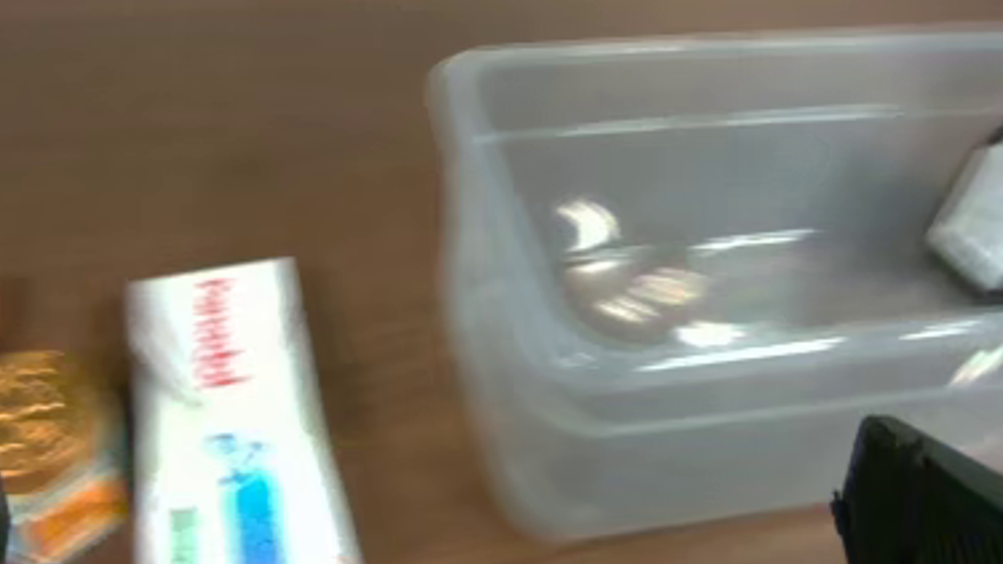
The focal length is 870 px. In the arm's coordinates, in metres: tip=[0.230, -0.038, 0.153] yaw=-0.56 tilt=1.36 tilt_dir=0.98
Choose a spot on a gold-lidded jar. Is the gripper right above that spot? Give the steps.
Gold-lidded jar: at (44, 412)
Where the gripper would land: below the image
Gap right in the image ≈ -0.089 m
Gap up in the image ≈ 0.084 m
Image right, in the arm's axes = (cos(yaw), sin(yaw)) = (cos(-0.56), sin(-0.56)) = (0.847, -0.531)
Image up, in the arm's axes = (-sin(yaw), cos(yaw)) = (0.531, 0.847)
Move = gap right × image right + gap up × image up = -0.089 × (0.847, -0.531) + 0.084 × (0.531, 0.847) = (-0.031, 0.118) m
New position = tip + move = (0.230, -0.038) + (-0.031, 0.118) = (0.199, 0.080) m
Length of the move = √((-0.031)² + 0.118²) = 0.122 m
Lined up (within 0.02 m)? 0.122 ≥ 0.02, so no
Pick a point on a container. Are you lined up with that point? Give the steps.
Container: at (728, 159)
Where the gripper would land: below the image
Gap right in the image ≈ 0.129 m
Gap up in the image ≈ 0.212 m
Image right, in the arm's axes = (cos(yaw), sin(yaw)) = (cos(-0.56), sin(-0.56)) = (0.847, -0.531)
Image up, in the arm's axes = (-sin(yaw), cos(yaw)) = (0.531, 0.847)
Move = gap right × image right + gap up × image up = 0.129 × (0.847, -0.531) + 0.212 × (0.531, 0.847) = (0.222, 0.111) m
New position = tip + move = (0.230, -0.038) + (0.222, 0.111) = (0.452, 0.073) m
Length of the move = √(0.222² + 0.111²) = 0.248 m
Lined up (within 0.02 m)? 0.248 ≥ 0.02, so no
